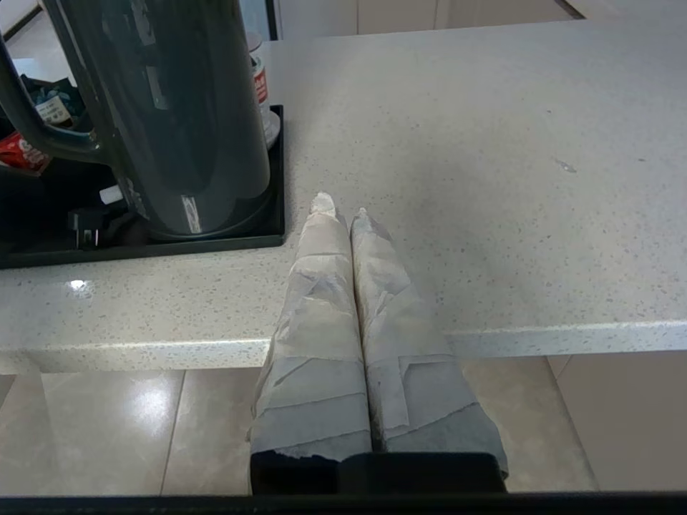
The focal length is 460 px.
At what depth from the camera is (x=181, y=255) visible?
39.6 cm

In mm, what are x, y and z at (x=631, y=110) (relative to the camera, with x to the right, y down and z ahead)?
(325, -167, 539)

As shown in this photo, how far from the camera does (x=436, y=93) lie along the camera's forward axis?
1.891 ft

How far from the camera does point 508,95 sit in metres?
0.568

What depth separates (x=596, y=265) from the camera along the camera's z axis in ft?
1.272

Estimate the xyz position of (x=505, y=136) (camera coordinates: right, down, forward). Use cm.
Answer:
(17.5, -13.2, 51.1)

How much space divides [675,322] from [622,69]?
0.397m

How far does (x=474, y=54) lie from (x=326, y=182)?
0.341 m

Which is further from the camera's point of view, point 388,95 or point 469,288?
point 388,95

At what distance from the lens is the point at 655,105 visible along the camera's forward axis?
0.544m

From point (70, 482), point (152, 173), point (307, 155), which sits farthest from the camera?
point (70, 482)

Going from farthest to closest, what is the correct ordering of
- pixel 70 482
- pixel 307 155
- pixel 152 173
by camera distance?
pixel 70 482 > pixel 307 155 > pixel 152 173

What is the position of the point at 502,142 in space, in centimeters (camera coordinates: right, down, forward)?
(16.8, -12.3, 50.3)

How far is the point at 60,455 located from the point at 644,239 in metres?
1.320

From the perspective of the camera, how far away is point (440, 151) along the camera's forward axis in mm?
496

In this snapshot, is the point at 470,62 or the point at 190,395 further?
the point at 190,395

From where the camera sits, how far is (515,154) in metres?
0.489

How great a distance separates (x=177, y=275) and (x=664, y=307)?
38.4 centimetres

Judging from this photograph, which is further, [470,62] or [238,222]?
[470,62]

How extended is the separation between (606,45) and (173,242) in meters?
0.636

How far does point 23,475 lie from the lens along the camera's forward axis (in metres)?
1.078

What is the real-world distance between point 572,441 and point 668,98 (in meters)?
0.894

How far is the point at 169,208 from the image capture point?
0.376m
